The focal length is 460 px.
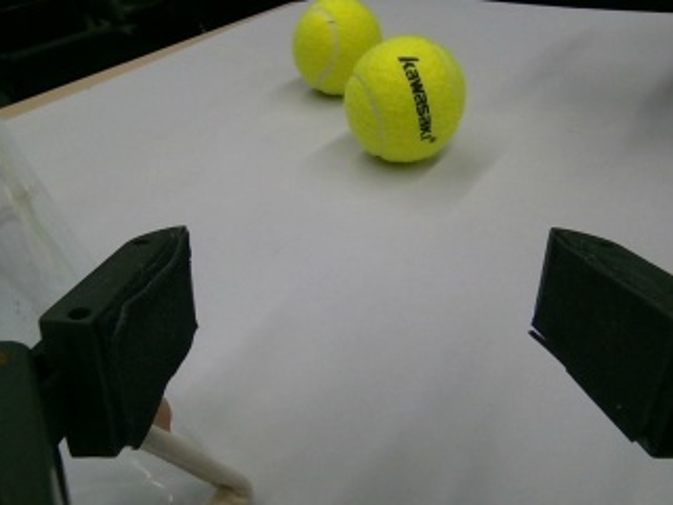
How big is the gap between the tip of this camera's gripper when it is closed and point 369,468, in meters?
0.070

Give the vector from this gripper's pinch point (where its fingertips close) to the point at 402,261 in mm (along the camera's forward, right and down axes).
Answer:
(96, 21, 2)

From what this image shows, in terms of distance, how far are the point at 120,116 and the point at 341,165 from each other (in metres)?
0.188

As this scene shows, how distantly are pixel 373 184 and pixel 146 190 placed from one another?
0.432 feet

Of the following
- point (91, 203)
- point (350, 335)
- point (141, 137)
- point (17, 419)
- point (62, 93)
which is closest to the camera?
point (17, 419)

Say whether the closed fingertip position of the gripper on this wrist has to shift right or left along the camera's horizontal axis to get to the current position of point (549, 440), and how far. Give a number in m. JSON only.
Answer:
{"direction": "right", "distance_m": 0.057}

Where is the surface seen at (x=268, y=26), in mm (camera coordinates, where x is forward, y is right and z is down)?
(508, -76, -253)

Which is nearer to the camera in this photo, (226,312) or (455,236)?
(226,312)

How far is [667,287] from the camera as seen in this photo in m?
0.075

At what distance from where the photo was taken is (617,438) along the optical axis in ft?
0.465

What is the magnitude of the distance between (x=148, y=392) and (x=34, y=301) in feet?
0.506

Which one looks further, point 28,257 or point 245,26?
point 245,26

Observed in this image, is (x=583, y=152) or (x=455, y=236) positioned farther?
(x=583, y=152)

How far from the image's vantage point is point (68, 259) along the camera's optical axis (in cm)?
21.4

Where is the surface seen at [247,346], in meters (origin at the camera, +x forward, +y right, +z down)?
(0.176, -0.035, 0.036)

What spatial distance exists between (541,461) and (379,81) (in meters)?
0.180

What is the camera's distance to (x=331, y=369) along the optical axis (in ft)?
0.547

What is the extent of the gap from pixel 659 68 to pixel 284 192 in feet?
1.064

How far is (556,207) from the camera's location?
0.762 feet

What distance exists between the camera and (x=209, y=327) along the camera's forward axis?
7.26 inches

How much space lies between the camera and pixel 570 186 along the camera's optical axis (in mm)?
245

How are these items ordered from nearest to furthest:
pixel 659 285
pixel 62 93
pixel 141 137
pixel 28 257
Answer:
pixel 659 285 < pixel 28 257 < pixel 141 137 < pixel 62 93

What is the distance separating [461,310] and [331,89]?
0.214 m

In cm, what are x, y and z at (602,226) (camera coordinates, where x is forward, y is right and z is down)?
(21.9, 12.8, -1.3)

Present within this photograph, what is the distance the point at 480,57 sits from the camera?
0.398 m

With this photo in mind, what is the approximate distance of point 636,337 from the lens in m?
0.074

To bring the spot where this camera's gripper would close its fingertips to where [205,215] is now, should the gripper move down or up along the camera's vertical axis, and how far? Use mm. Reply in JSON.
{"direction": "up", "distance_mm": 22}
